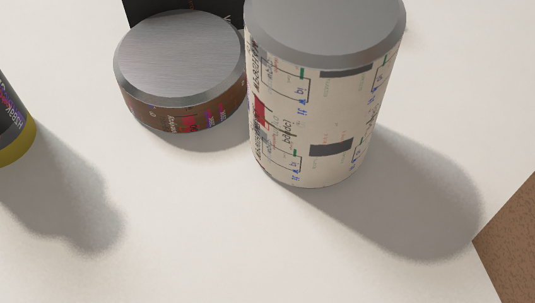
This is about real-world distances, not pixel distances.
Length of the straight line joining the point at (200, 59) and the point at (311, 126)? approximately 10 centimetres
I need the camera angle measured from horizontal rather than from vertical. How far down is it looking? approximately 57 deg
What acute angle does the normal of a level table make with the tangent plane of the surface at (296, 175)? approximately 0 deg
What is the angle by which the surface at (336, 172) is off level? approximately 90 deg
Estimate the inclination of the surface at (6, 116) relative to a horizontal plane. approximately 90 deg
